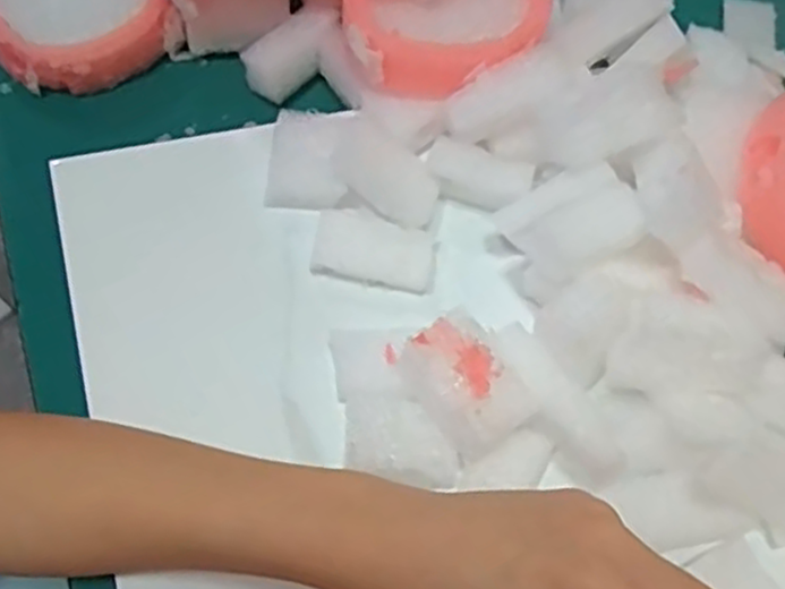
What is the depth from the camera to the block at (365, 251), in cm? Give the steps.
Edges: (315, 234), (435, 264)
Physical span across the view ≈ 5.6 cm
Span in pixels = √((435 − 315)² + (264 − 234)²) = 124 px
Focal length ≈ 830 px
Depth = focal length × physical span / span in pixels = 830 × 5.6 / 124 = 37.5 cm
